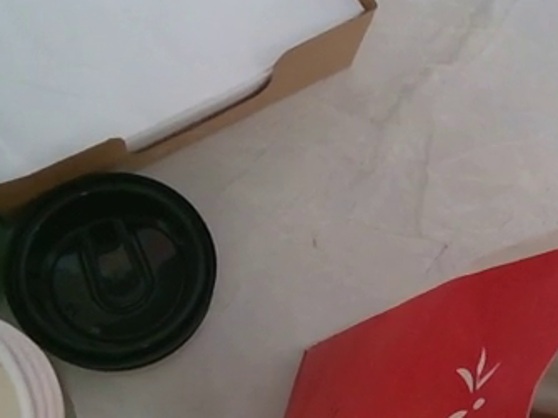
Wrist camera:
**Is a rightward sweep from the image centre the one that risks meeting the loose black lid?**
no

**If someone blew on the loose black lid from the side facing the middle of the photo, which way would it drift in the image, left or right?**
left

